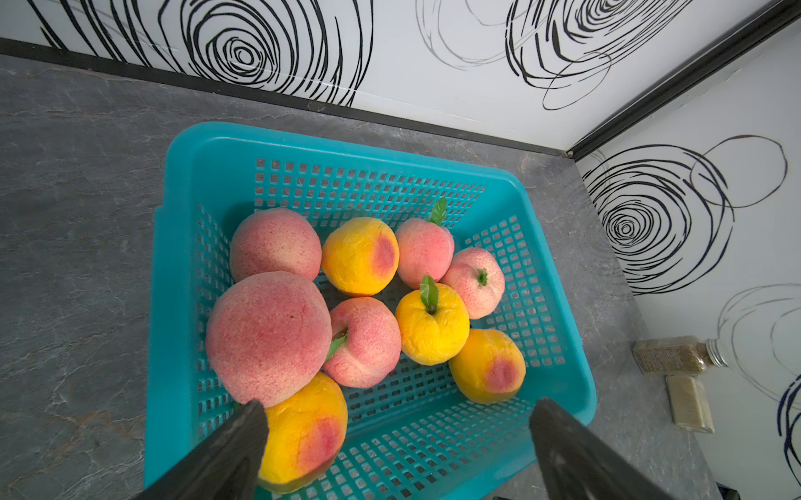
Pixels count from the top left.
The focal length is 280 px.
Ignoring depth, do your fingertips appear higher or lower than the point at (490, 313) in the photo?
lower
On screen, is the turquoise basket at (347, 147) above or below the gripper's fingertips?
above
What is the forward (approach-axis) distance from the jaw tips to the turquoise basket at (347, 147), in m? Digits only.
0.189
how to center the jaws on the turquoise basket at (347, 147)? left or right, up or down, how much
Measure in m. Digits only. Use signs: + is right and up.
(-0.043, 0.056)
